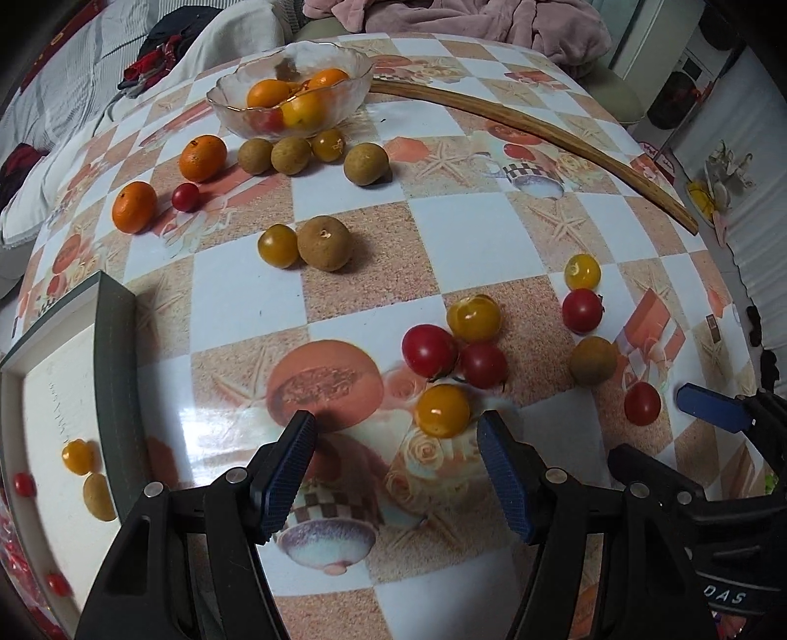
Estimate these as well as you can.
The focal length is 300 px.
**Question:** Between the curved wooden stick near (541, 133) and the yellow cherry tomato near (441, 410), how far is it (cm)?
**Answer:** 24.4 cm.

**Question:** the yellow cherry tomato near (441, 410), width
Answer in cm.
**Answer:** 2.4 cm.

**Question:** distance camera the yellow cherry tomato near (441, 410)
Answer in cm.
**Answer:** 11.3 cm.

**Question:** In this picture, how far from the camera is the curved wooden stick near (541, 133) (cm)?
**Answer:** 19.6 cm.

